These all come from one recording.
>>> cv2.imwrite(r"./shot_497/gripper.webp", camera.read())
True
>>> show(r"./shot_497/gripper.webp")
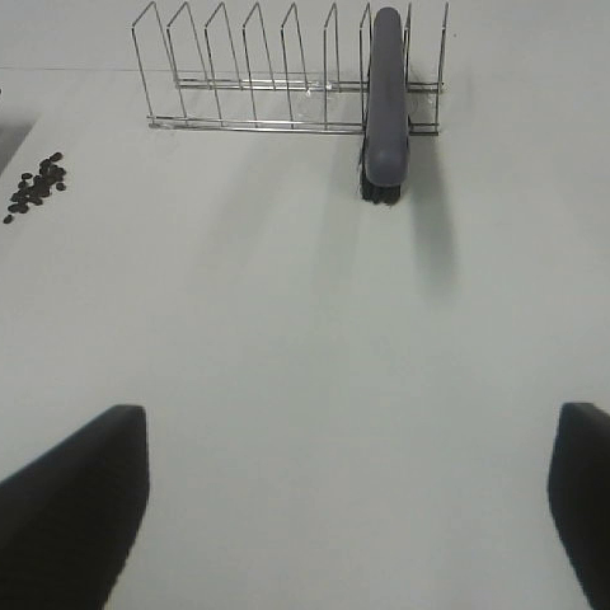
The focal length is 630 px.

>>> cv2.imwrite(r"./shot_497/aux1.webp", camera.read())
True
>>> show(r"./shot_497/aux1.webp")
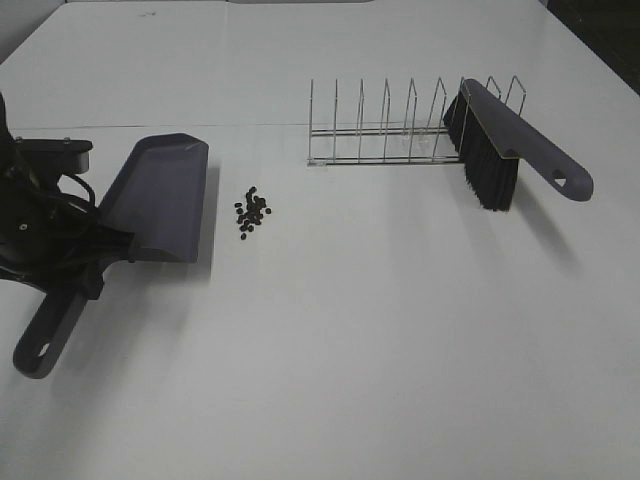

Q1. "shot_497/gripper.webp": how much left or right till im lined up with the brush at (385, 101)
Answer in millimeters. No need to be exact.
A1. 36 to the right

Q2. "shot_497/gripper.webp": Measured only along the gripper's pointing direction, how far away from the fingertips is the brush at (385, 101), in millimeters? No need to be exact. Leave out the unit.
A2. 412

